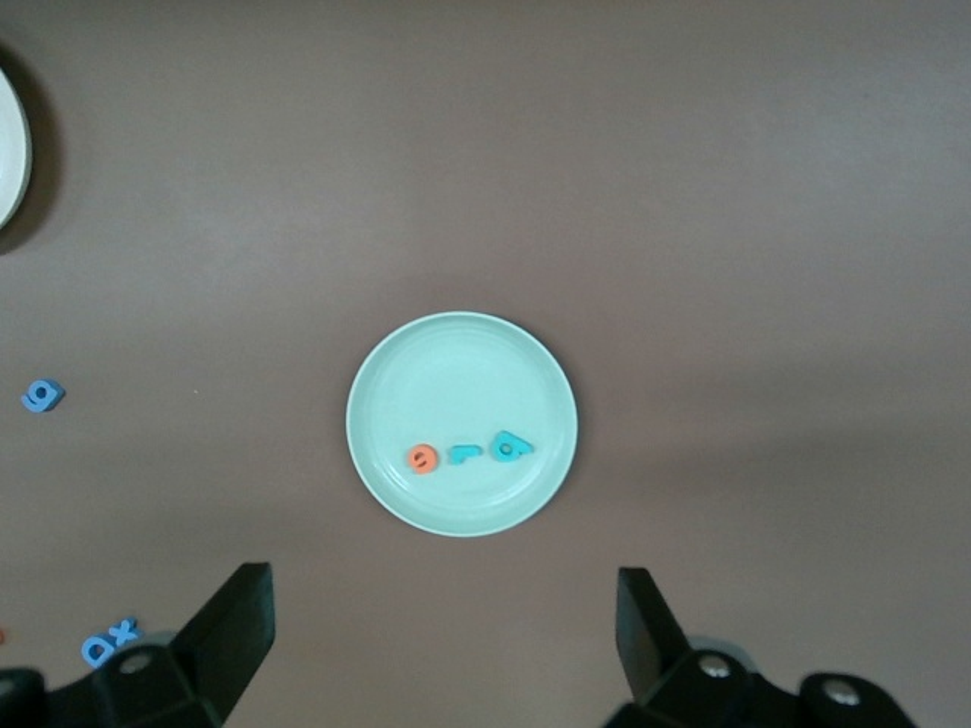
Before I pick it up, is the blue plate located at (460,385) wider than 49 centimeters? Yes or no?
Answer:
no
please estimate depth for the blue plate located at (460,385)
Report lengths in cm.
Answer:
51.7
